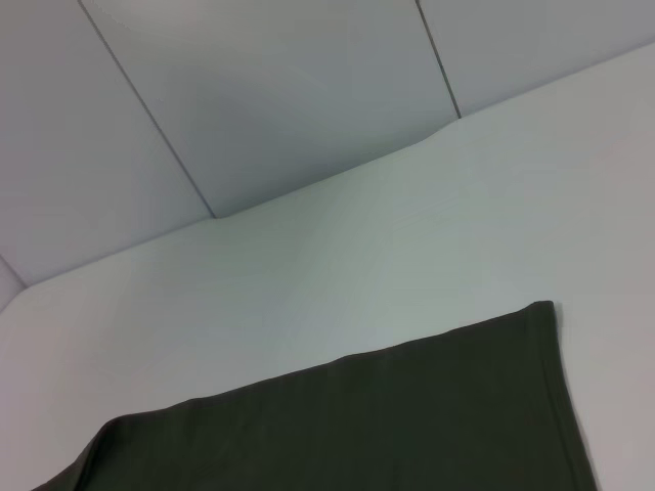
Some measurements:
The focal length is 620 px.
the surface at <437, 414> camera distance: 0.43 m.
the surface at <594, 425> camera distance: 0.37 m.
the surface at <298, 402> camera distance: 0.50 m.
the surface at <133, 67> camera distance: 0.81 m.
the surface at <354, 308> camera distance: 0.58 m.
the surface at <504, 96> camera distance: 0.79 m.
